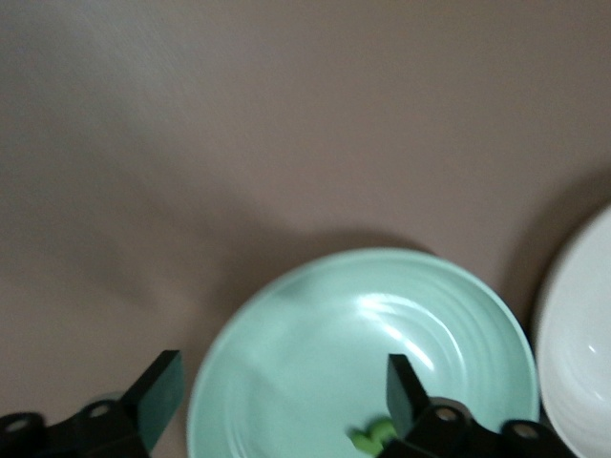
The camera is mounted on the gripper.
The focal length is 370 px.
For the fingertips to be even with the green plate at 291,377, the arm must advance 5 cm.
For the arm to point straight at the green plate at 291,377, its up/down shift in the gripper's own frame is 3 cm down.
